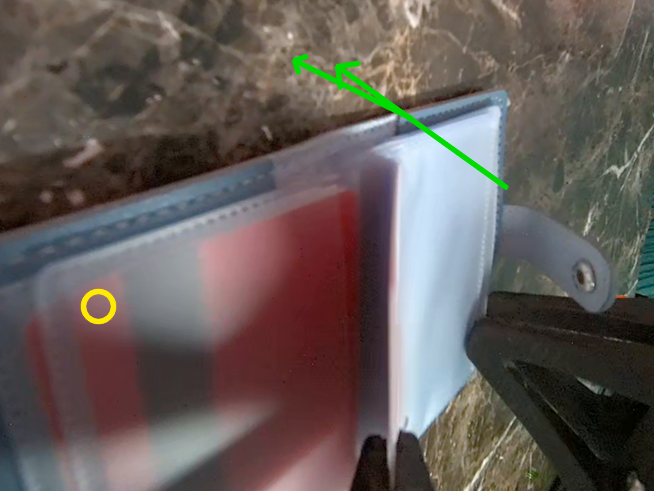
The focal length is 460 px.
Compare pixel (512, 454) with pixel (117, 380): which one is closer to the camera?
pixel (117, 380)

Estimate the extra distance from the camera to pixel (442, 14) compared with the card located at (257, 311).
around 0.030 m

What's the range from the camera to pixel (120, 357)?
around 0.075 m

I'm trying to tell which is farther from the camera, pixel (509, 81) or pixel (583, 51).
pixel (583, 51)

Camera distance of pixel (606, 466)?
around 0.149 m

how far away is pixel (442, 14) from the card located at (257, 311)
around 0.090 m

